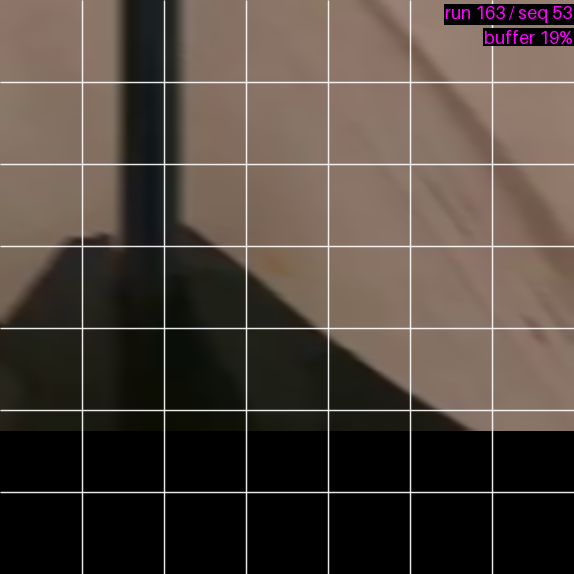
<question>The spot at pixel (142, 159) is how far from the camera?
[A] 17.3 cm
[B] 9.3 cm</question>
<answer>B</answer>
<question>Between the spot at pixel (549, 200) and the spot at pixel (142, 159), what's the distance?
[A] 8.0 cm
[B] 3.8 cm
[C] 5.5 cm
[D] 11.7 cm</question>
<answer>C</answer>
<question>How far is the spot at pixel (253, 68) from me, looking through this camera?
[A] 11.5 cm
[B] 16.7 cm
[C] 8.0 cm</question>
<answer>A</answer>
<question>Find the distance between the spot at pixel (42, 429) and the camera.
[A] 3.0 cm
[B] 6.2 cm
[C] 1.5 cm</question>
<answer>B</answer>
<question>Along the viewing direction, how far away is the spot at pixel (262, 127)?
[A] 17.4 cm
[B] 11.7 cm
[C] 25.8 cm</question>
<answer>B</answer>
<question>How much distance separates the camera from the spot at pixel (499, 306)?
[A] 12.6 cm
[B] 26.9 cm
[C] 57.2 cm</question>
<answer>A</answer>
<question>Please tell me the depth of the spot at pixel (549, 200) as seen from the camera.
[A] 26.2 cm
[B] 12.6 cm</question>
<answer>B</answer>
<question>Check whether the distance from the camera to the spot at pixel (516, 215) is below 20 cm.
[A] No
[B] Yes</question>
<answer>B</answer>
